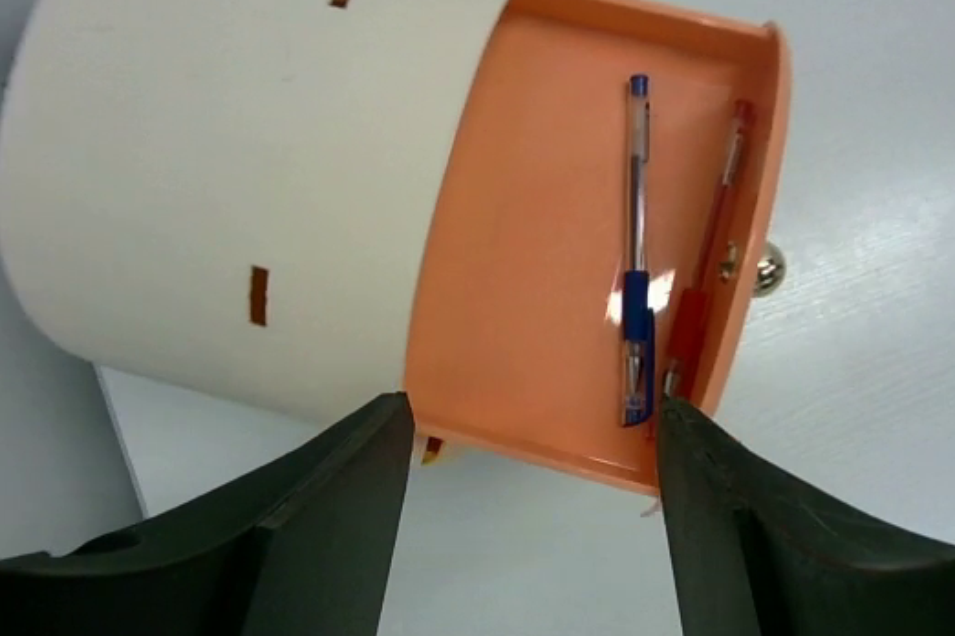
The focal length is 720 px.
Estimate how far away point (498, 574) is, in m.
0.479
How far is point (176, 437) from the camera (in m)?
0.499
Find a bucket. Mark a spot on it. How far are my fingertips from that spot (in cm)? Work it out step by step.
Where the fingertips would meet: at (526, 409), depth ≈ 14.9 cm
Bucket: at (224, 156), depth ≈ 24.3 cm
Ahead = object depth - fingertip depth = 24.3 - 14.9 = 9.4 cm
Right of the fingertips ≈ -10.8 cm
Down from the fingertips ≈ -7.5 cm
Distance = √(ahead² + right² + down²) = √(9.4² + (-10.8)² + (-7.5)²) = 16.2 cm
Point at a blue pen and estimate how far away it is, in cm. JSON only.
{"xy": [637, 284], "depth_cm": 29.9}
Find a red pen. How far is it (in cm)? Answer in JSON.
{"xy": [714, 247], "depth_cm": 30.0}
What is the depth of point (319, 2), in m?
0.250
